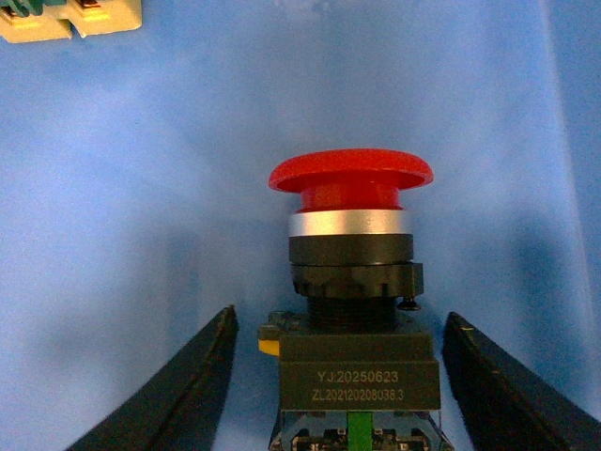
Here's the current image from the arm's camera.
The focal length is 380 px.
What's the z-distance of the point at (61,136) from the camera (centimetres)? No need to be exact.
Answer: ~12 centimetres
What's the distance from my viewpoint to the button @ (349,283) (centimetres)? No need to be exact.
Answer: ~8 centimetres
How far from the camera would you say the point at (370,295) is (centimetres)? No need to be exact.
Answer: ~7 centimetres
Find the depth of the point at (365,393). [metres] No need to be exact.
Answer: ~0.07 metres
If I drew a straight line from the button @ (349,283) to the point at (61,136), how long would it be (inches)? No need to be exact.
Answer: ~4 inches
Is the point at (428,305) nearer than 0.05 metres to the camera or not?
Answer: nope
